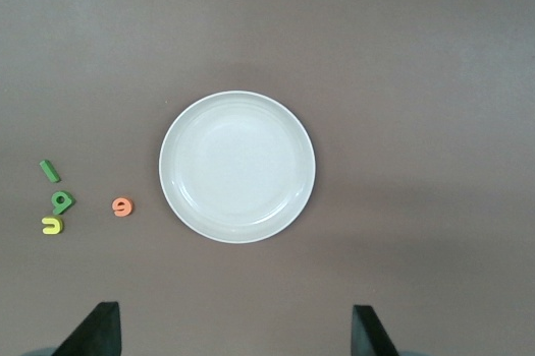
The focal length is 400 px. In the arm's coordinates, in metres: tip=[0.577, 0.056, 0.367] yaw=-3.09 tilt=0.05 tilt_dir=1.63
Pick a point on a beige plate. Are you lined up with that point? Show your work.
Beige plate: at (237, 166)
Spot straight below the gripper: (254, 170)
Gap right in the image ≈ -0.022 m
Gap up in the image ≈ 0.006 m
Image right, in the arm's axes = (cos(yaw), sin(yaw)) = (cos(-3.09), sin(-3.09)) = (-0.999, -0.052)
Image up, in the arm's axes = (-sin(yaw), cos(yaw)) = (0.052, -0.999)
Move = gap right × image right + gap up × image up = -0.022 × (-0.999, -0.052) + 0.006 × (0.052, -0.999) = (0.022, -0.005) m
Goal = tip + move = (0.577, 0.056) + (0.022, -0.005) = (0.599, 0.051) m
Distance to move = √(0.022² + (-0.005)²) = 0.023 m
Lined up (within 0.02 m)? 0.023 ≥ 0.02, so no
